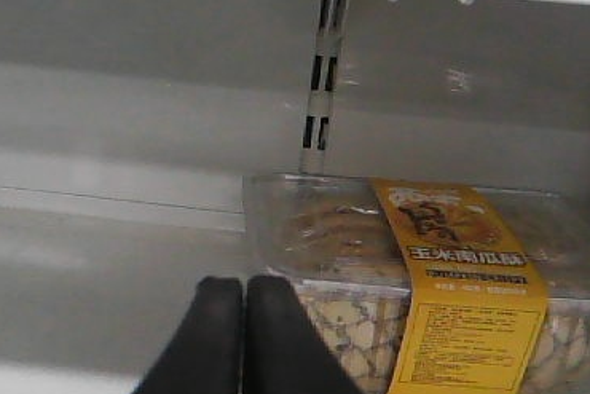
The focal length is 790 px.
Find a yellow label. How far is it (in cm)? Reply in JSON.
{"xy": [479, 305], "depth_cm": 41.8}
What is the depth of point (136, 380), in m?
0.470
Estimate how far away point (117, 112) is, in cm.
63.1
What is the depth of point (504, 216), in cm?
50.9
